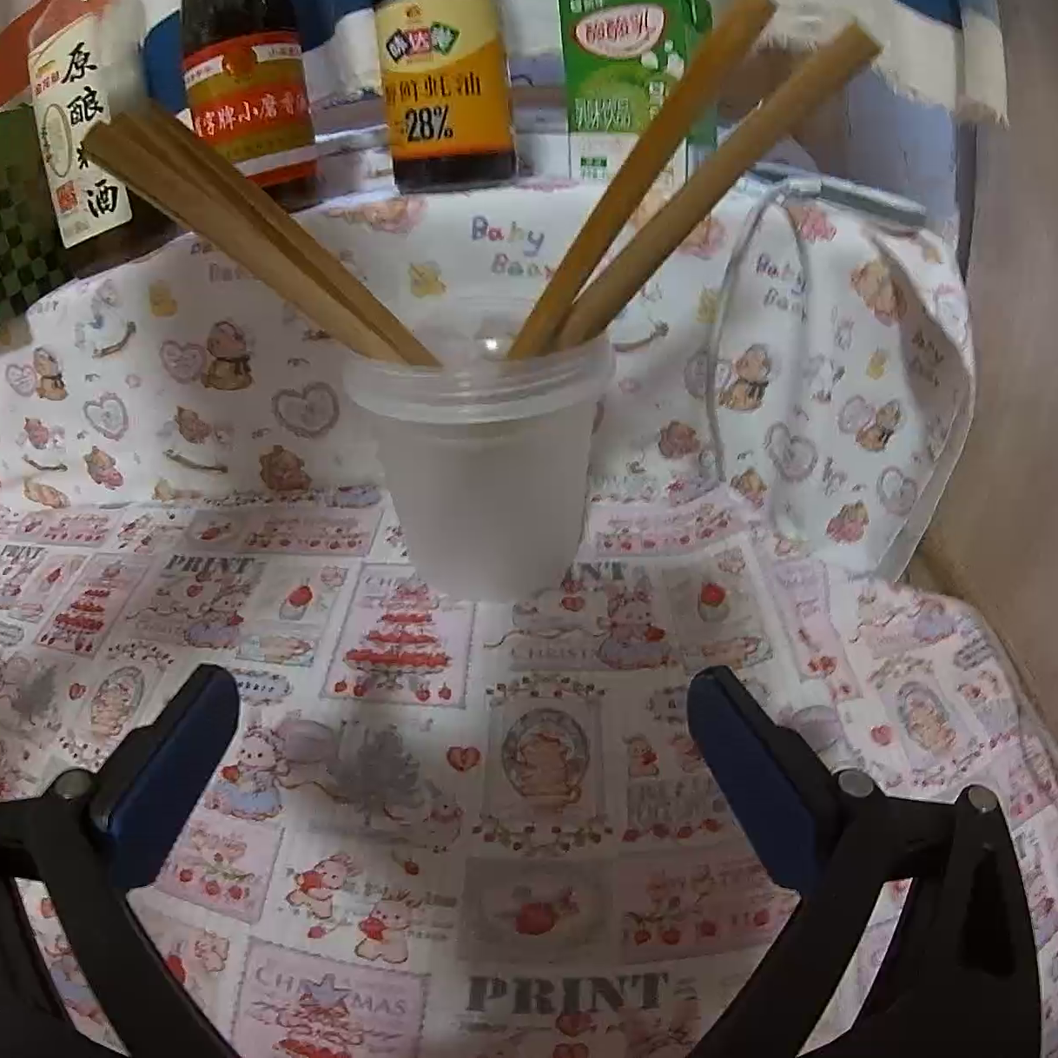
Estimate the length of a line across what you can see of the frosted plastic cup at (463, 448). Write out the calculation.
Actual size ~ 12.4 cm
Endpoints: (436, 589), (491, 310)
Size in pixels = sqrt((491 - 436)**2 + (589 - 310)**2) = 284 px
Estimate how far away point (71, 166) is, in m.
0.186
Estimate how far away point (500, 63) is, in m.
0.170
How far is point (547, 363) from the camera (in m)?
0.149
